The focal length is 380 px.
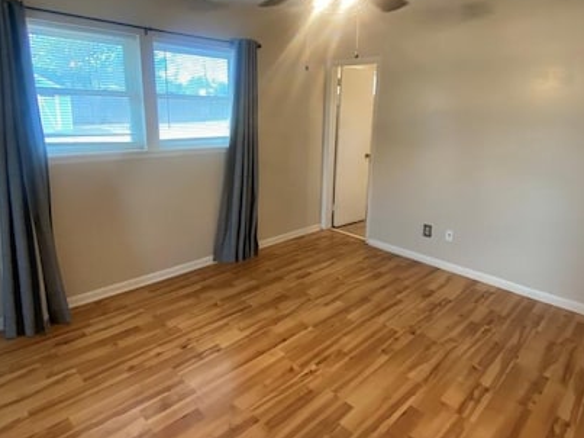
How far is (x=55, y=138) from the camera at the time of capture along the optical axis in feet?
8.51

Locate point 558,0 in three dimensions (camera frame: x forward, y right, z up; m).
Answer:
(2.57, 1.93, 1.58)

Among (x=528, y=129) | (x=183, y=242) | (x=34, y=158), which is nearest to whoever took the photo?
(x=34, y=158)

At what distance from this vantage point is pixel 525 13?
2.74 metres

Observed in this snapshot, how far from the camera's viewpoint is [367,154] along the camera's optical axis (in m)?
4.91

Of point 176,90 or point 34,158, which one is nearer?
point 34,158

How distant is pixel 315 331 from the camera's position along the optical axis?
264 cm

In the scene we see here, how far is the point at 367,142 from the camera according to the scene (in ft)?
16.0

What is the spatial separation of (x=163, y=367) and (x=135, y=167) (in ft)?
5.02

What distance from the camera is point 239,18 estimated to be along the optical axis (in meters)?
3.28

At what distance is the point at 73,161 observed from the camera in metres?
2.67

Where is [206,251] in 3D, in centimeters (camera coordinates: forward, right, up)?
(364, -80, -29)

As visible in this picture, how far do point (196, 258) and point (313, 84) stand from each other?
2249mm

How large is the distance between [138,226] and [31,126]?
107 cm

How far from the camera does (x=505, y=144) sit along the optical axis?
3060 mm

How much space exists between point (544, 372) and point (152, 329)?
96.3 inches

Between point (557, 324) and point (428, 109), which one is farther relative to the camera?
point (428, 109)

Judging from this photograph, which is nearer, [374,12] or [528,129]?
[528,129]

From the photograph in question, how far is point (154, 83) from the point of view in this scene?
295 centimetres

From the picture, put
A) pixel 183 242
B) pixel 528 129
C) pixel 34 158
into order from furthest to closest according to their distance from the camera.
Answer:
pixel 183 242 > pixel 528 129 > pixel 34 158

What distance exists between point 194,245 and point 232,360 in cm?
143

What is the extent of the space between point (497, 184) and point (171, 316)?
281 cm

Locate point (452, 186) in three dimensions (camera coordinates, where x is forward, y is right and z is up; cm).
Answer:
(345, 149, 31)
